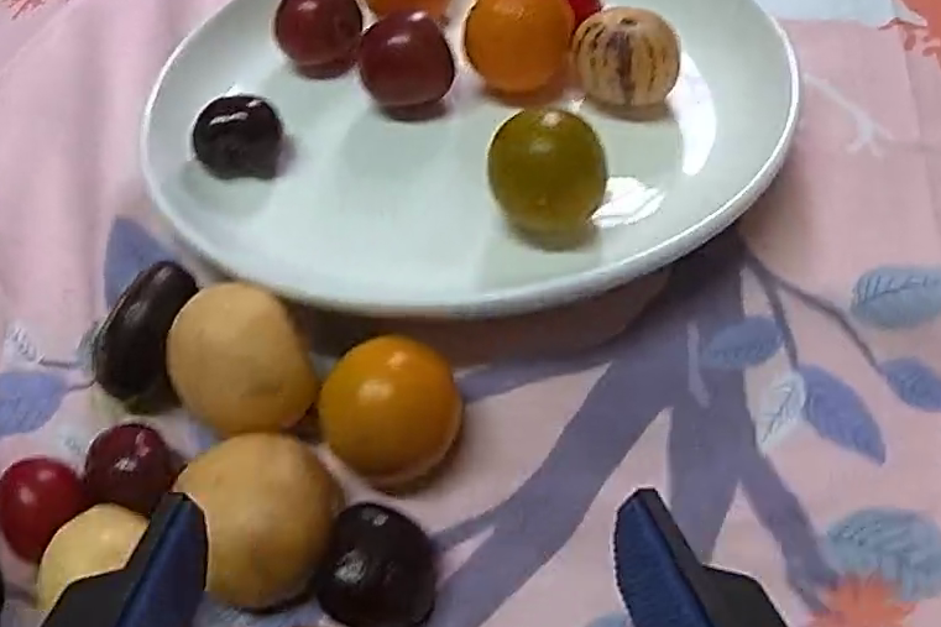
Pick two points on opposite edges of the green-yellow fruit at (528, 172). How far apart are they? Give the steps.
True size ≈ 3.7 cm
Edge pixels: (486, 162), (604, 192)
Size in the image = √((604 − 486)² + (192 − 162)²) = 122 px
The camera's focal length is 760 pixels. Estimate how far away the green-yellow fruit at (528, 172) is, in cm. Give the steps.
Depth = focal length × true size / size in the image = 760 × 3.7 / 122 = 23.0 cm
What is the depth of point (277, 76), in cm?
33.0
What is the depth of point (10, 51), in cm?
43.0
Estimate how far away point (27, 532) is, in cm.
18.7
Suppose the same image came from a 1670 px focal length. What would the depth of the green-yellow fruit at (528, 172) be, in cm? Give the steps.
Depth = focal length × true size / size in the image = 1670 × 3.7 / 122 = 50.6 cm
